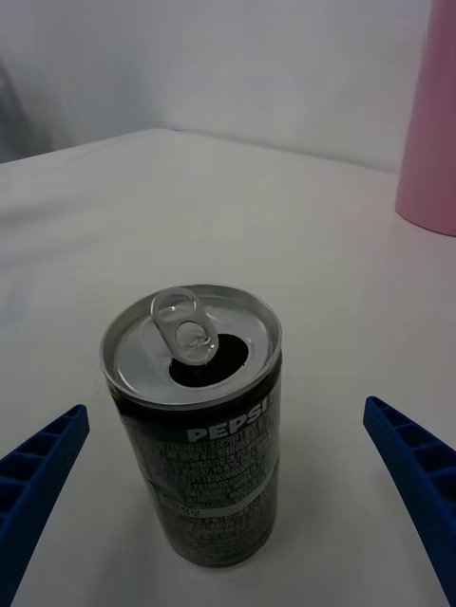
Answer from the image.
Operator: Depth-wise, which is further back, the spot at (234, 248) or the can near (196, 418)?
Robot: The spot at (234, 248) is farther.
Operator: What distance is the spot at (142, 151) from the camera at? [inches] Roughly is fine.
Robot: It's about 28 inches away.
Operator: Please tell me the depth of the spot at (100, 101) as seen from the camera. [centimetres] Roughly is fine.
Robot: Depth: 101 centimetres.
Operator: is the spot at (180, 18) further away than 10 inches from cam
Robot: yes
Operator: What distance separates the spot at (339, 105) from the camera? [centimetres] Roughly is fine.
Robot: It's roughly 54 centimetres from the lens.
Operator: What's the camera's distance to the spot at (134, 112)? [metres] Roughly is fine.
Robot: Around 0.92 metres.
